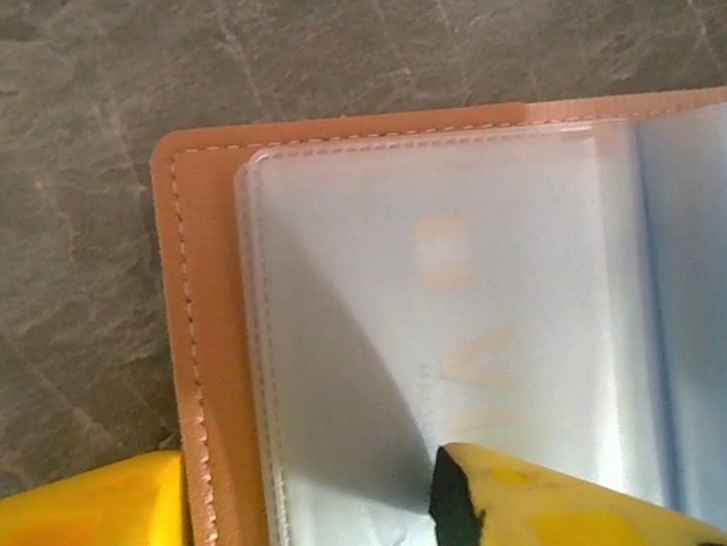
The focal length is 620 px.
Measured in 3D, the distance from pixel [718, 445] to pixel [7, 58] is 12.3 cm.
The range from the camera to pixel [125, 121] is 9.0 cm.
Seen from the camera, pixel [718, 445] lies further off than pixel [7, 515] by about 3.2 cm.
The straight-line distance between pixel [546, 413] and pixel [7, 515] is 7.4 cm.
